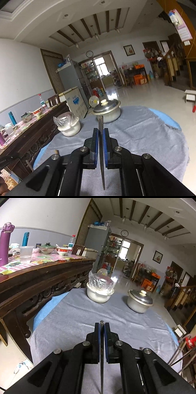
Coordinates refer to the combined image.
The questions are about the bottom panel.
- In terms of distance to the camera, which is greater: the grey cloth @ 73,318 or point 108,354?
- the grey cloth @ 73,318
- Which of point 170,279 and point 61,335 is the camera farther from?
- point 170,279
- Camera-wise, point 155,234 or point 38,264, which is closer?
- point 38,264
